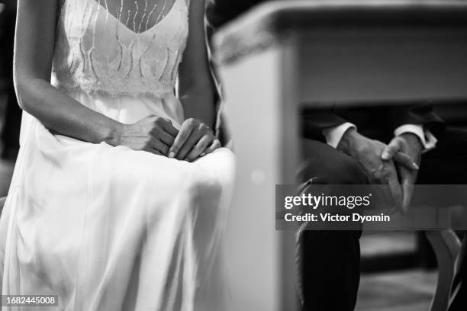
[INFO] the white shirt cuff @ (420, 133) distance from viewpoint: 1.57 m.
